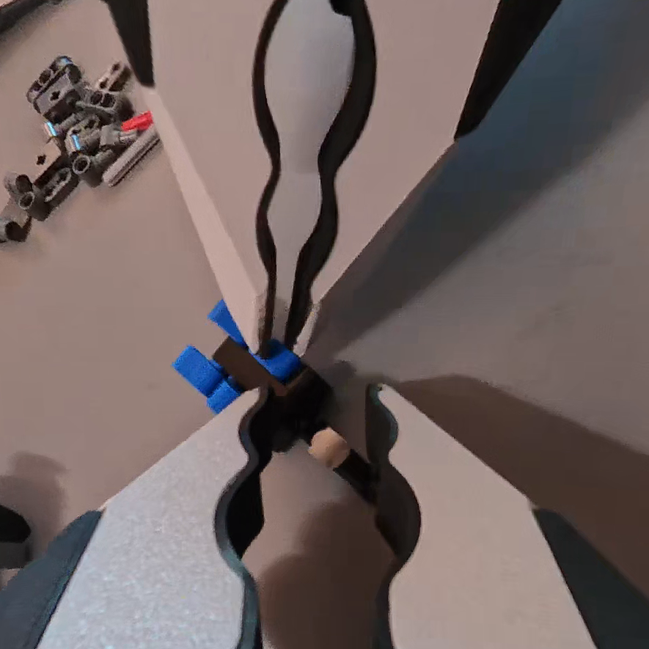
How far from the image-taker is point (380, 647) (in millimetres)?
66

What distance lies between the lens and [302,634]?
0.460 ft

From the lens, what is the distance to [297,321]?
0.15 meters

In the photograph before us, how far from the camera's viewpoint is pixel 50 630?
0.07 m

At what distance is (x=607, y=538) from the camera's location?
0.417 feet

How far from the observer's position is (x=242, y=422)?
11.5cm

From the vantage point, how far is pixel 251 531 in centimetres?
10.4

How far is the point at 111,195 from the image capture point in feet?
0.75
